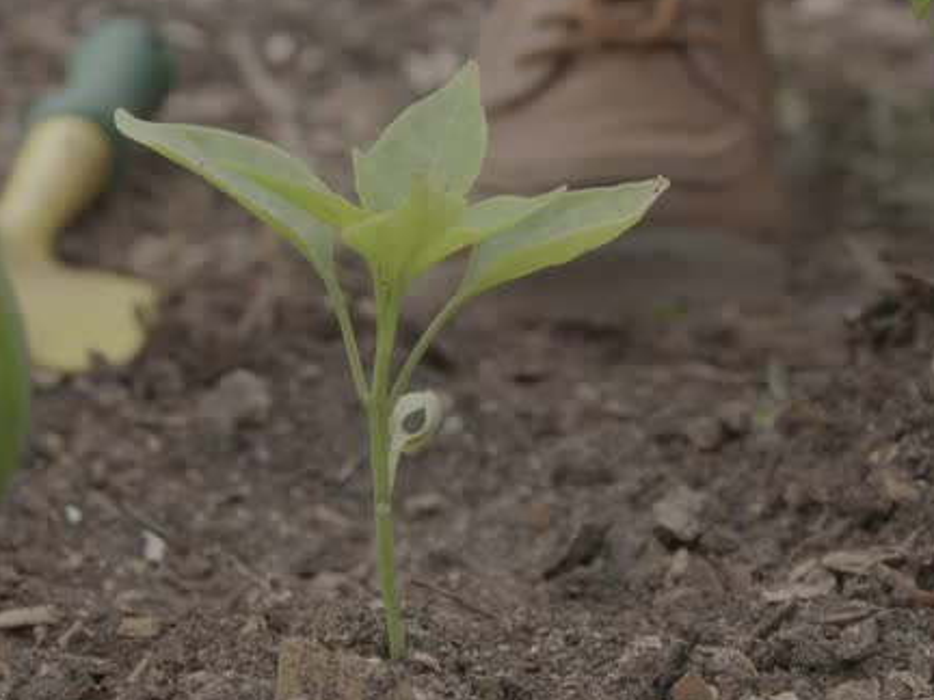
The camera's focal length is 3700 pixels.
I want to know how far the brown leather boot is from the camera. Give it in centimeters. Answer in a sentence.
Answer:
Judging by eye, the brown leather boot is 123.9 cm from the camera.
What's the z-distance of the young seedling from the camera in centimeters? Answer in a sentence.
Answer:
The camera is separated from the young seedling by 81.2 cm.
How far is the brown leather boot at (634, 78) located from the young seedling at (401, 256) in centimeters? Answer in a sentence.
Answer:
As the crow flies, the brown leather boot at (634, 78) to the young seedling at (401, 256) is 44.1 cm.
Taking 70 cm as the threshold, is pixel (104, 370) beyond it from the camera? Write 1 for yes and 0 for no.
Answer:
1
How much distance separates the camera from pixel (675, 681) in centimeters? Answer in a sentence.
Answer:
The camera sees pixel (675, 681) at a depth of 85.8 cm.
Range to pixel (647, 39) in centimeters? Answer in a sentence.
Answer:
The distance between the lens and pixel (647, 39) is 124.7 cm.
